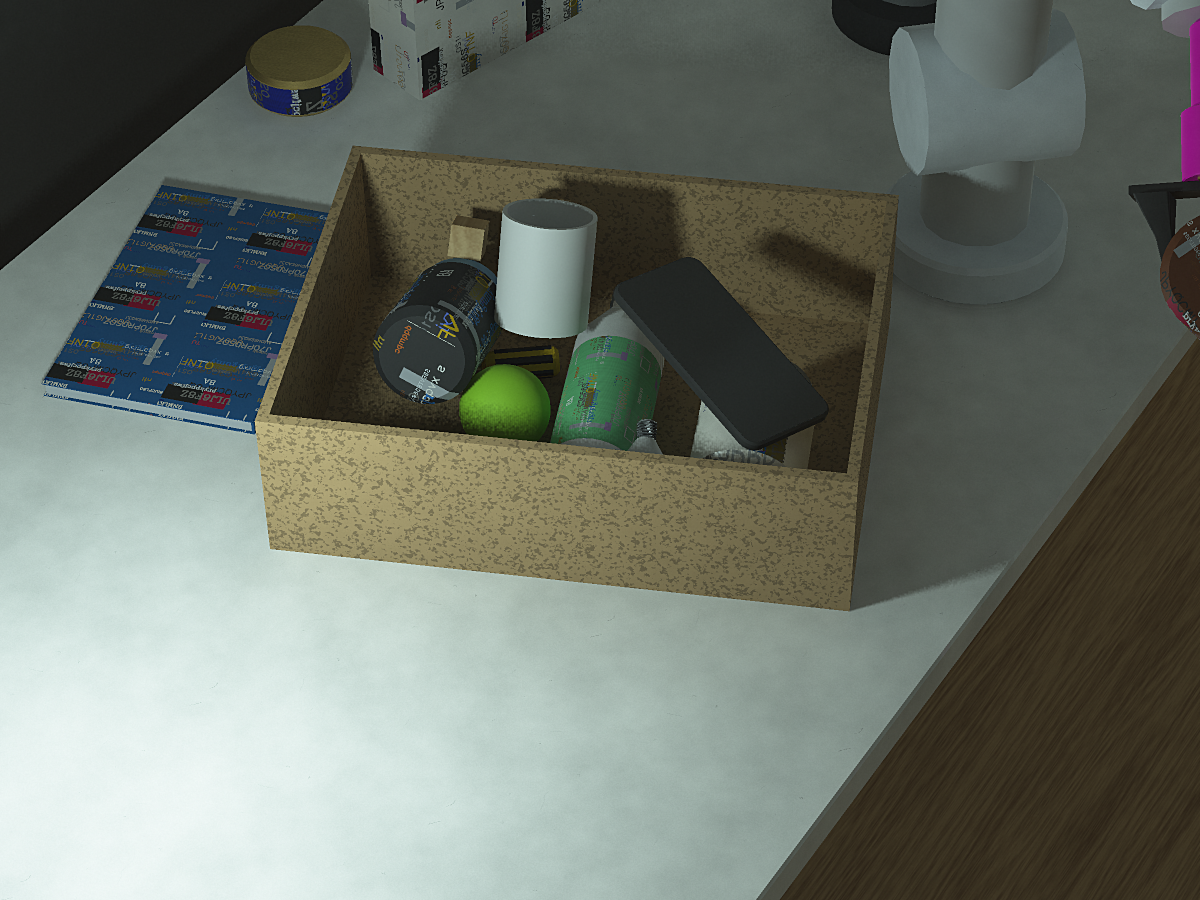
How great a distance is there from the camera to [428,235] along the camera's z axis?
227.2 centimetres

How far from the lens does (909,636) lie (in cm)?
203.7

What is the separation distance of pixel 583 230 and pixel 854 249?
22.0 centimetres

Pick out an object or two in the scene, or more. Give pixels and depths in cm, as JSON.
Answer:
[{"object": "mug", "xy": [545, 268], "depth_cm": 211.8}, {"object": "book", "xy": [192, 311], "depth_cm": 226.7}]

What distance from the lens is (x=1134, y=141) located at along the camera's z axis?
7.952ft

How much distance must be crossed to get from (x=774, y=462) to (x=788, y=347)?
213mm

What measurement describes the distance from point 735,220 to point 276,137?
16.89 inches

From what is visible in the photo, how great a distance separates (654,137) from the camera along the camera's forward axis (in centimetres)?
243.4

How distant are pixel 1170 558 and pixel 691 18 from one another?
106.5 centimetres

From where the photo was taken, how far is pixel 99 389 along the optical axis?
2.206m

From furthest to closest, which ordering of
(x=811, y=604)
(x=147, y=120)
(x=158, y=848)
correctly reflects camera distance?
(x=147, y=120) → (x=811, y=604) → (x=158, y=848)

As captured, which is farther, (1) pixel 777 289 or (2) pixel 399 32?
(2) pixel 399 32

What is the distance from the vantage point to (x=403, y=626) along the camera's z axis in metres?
2.048

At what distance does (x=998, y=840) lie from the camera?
119.97 inches

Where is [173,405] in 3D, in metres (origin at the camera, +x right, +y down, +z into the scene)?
(-0.306, -0.032, 2.192)

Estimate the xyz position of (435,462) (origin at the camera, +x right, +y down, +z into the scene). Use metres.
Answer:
(-0.109, 0.008, 2.020)

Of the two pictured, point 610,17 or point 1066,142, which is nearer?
point 1066,142

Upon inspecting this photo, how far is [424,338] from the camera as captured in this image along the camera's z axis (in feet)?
6.926
